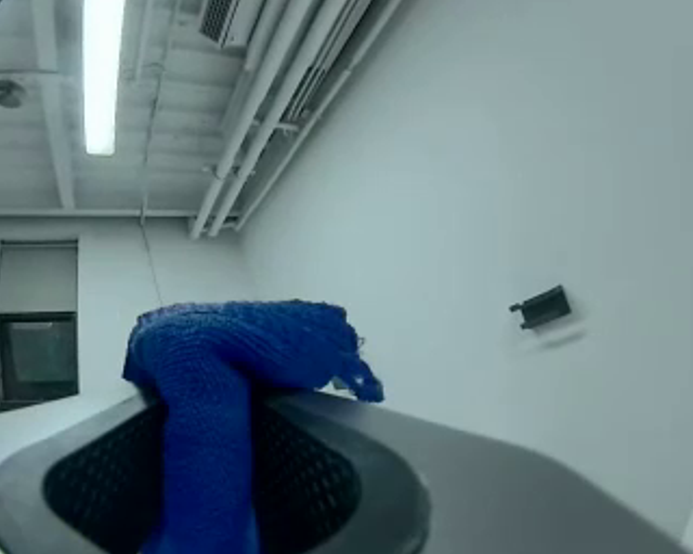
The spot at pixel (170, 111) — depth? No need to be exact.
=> Roughly 1.8 m
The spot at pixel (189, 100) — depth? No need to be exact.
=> Roughly 1.8 m
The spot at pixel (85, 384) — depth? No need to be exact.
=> Roughly 1.9 m
